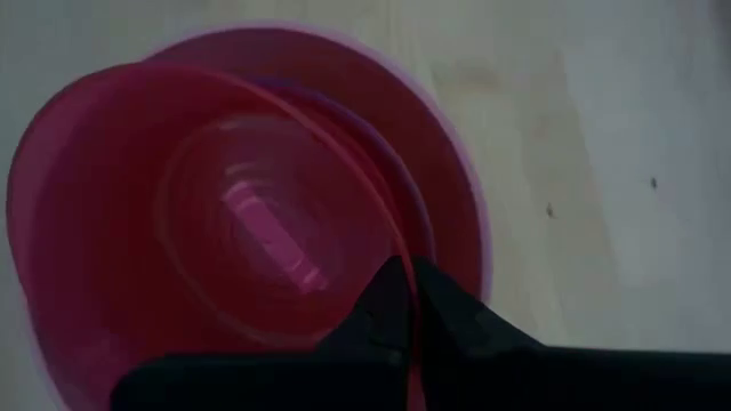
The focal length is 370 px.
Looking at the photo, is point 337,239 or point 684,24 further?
point 684,24

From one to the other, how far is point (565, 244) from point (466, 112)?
0.104 m

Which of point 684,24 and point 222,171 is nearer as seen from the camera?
point 222,171

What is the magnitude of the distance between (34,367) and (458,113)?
29.7cm

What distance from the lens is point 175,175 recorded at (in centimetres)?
13.7

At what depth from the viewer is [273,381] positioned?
0.117 feet

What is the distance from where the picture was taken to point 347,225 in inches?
5.13

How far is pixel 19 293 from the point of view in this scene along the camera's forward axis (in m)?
0.219

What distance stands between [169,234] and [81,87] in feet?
0.188

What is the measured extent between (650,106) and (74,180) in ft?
1.021

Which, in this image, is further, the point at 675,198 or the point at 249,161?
the point at 675,198

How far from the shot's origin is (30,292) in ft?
0.398

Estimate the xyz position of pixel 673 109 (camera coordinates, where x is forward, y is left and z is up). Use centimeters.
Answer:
(23.8, -19.9, 6.4)

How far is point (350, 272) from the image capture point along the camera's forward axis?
13.3cm

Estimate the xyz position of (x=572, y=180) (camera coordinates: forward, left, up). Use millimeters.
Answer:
(234, -131, 17)

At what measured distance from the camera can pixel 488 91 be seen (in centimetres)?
23.7

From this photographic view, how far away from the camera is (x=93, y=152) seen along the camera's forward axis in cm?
12.8
